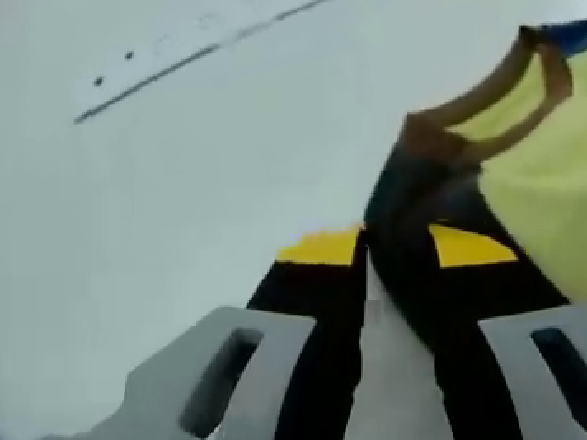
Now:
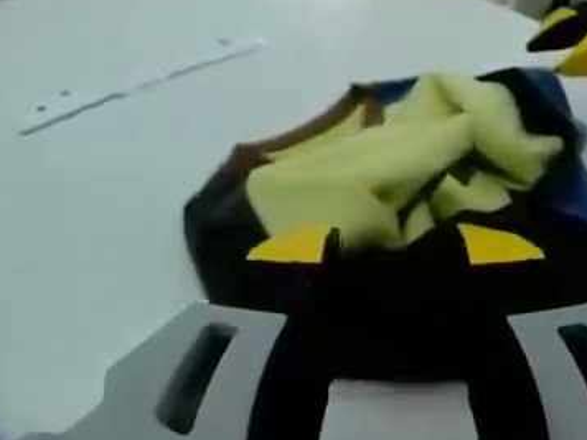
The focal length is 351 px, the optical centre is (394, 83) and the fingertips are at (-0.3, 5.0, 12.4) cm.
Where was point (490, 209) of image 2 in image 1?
out of view
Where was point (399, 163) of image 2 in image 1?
out of view
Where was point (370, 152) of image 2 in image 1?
out of view
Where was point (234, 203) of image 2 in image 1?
[461, 204]
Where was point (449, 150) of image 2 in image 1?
out of view
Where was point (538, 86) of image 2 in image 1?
out of view
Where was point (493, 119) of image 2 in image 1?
out of view
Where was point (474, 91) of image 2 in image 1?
out of view
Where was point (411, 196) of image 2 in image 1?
out of view
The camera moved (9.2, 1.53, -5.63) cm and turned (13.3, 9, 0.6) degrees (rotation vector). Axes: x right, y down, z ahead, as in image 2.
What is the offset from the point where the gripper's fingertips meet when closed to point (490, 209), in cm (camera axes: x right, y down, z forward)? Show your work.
Match in image 1: out of view, so can't triangulate
Estimated depth ≈ 17.3 cm
Right of the camera ≈ 5.1 cm
Down from the camera ≈ 6.7 cm
From the fingertips = (right, down, depth) − fingertips = (5.1, 6.7, 17.3) − (-0.3, 5.0, 12.4) = (5.4, 1.7, 4.9) cm
Would the fingertips close on that exact spot? no
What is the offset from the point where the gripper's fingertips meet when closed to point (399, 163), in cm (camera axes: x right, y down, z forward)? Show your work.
Match in image 1: out of view, so can't triangulate
Estimated depth ≈ 17.4 cm
Right of the camera = (x − centre x) × depth / focal length = (399 − 394) × 17.4 / 351 = 0.2 cm
Down from the camera = (y − centre y) × depth / focal length = (163 − 83) × 17.4 / 351 = 4.0 cm
From the fingertips = (right, down, depth) − fingertips = (0.2, 4.0, 17.4) − (-0.3, 5.0, 12.4) = (0.5, -1.0, 5.0) cm
Would the fingertips close on that exact spot? no
